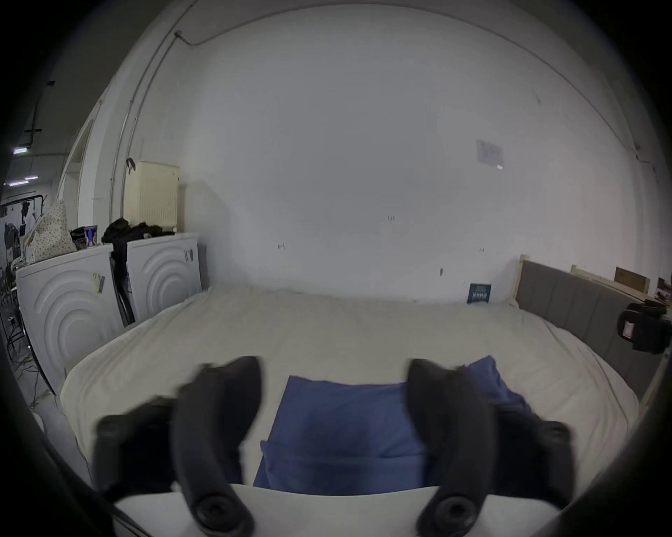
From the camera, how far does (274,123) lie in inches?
36.73

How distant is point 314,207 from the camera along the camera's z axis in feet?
3.50

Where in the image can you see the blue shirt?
[338, 428]

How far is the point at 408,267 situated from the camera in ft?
3.58

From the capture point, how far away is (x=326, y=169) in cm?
101.2

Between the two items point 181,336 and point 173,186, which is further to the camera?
point 173,186

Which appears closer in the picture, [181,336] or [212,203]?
[181,336]

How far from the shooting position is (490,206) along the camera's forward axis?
92.9 centimetres

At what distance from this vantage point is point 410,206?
1008 millimetres

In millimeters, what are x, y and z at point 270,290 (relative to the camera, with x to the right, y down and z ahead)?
(-406, 127, 1178)

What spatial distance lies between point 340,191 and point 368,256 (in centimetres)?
40.1

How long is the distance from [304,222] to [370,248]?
0.40 metres

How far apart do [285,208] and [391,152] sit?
675 mm

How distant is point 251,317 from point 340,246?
601 mm

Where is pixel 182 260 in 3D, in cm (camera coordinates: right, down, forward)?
(-99.1, -5.5, 103.4)

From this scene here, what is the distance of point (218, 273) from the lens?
112.1 cm

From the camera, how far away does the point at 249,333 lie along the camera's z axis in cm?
72.3
